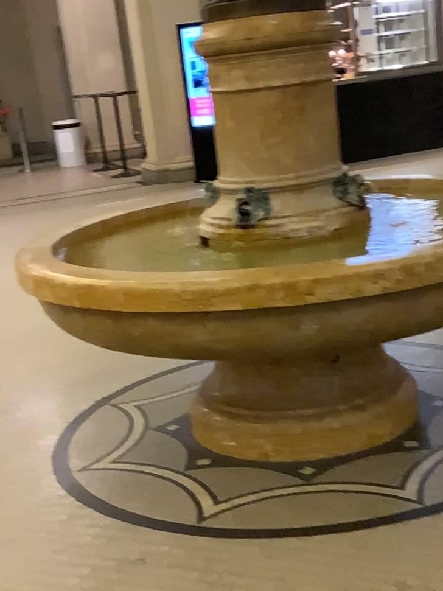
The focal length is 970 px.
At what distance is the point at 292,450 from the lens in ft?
10.8

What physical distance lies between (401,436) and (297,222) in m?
0.84

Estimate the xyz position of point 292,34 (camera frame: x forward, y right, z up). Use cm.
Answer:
(326, 24, 87)

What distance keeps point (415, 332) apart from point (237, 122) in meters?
1.02

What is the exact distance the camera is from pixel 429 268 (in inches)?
108

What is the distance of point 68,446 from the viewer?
373 centimetres

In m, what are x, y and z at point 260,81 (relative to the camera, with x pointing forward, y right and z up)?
(3.28, 0.13, 0.72)

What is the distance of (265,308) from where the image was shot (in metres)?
2.68

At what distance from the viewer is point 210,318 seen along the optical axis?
2.74m

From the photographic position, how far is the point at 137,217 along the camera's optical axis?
4.26 m

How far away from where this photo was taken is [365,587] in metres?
2.52

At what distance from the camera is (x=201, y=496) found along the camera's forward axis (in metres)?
3.16

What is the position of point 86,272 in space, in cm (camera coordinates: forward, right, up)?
(316, -44, 7)

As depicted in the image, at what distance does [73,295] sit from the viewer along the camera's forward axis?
2947 millimetres
